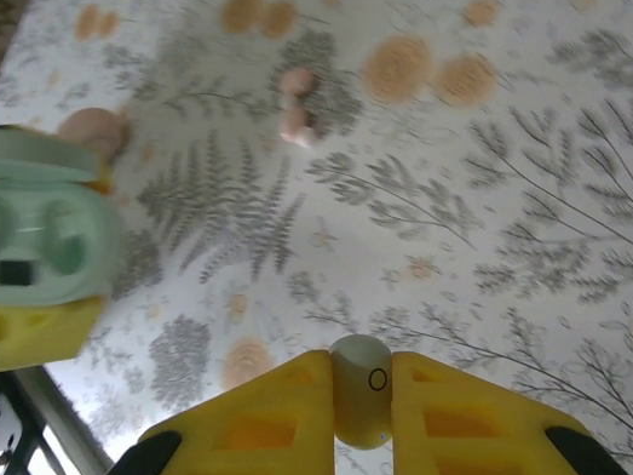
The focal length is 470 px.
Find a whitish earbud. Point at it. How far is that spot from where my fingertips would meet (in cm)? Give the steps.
Where the fingertips would meet: pixel (361, 377), depth ≈ 9.3 cm
Whitish earbud: pixel (360, 401), depth ≈ 8.6 cm
Ahead = object depth − fingertip depth = 8.6 − 9.3 = -0.7 cm
Right of the fingertips ≈ 0.0 cm
Down from the fingertips ≈ 0.2 cm
Straight-line distance = √(ahead² + right² + down²) = √((-0.7)² + 0.0² + 0.2²) = 0.7 cm
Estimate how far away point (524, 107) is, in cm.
22.3
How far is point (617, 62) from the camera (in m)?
0.206
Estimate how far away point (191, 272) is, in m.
0.315
